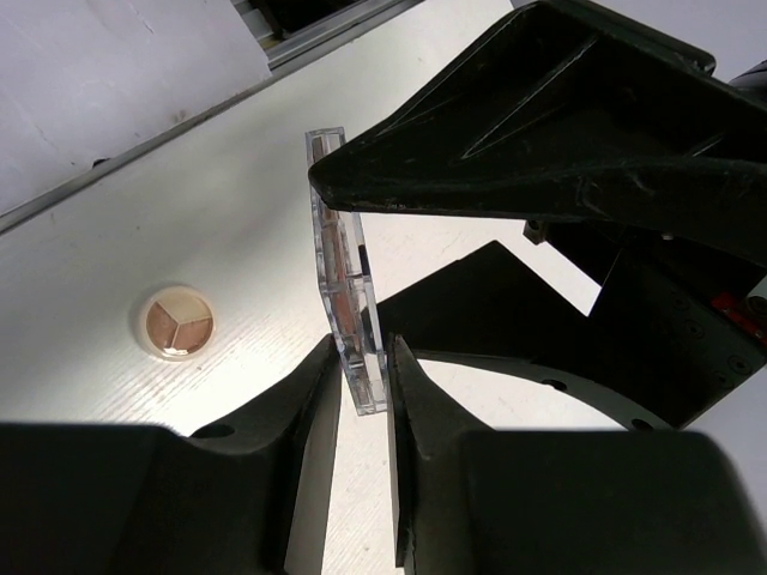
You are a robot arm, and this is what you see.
[request] What's the round compact @ (176, 324)'s width, in millimetres? Use a full sentence.
[reply] The round compact @ (176, 324) is approximately 45 mm in width.
